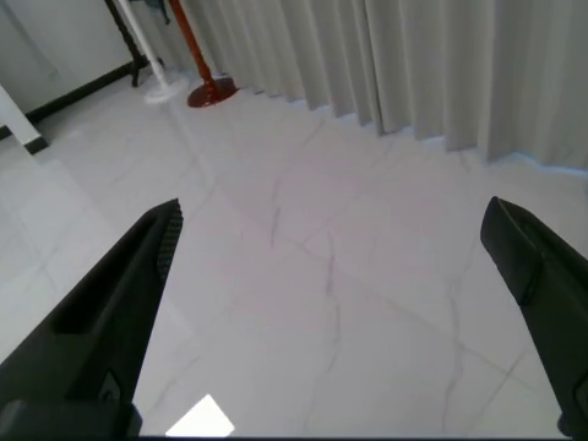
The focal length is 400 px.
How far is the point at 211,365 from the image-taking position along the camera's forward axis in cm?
127.3

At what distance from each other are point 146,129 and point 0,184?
1.070m

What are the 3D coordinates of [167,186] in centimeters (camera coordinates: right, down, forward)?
(-68.4, -18.1, 216.5)

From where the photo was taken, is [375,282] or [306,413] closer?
[306,413]

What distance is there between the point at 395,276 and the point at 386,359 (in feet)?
1.012

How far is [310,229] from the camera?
63.91 inches

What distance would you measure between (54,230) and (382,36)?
190.1 cm

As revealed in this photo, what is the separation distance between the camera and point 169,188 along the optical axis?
2.146 meters

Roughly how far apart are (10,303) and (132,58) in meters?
2.741

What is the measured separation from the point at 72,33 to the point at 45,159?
4.230 feet

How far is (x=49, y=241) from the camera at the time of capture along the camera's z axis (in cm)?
205.3

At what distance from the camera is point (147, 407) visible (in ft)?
3.986

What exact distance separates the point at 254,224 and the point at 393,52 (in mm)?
940

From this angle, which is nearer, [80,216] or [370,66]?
[370,66]

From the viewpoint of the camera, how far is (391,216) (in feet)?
5.112

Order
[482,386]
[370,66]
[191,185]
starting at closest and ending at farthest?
[482,386] → [370,66] → [191,185]

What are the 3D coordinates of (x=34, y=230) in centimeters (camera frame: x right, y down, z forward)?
(-141.5, 5.7, 217.3)

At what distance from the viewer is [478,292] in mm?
1216

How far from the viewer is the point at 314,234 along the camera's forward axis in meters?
1.599

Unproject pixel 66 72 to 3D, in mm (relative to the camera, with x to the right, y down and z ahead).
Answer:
(-2013, -1311, 3525)

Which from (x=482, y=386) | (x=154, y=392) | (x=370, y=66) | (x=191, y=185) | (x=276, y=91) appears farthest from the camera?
(x=276, y=91)

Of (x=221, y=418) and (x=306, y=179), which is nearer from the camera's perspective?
(x=221, y=418)

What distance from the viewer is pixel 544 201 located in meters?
1.403
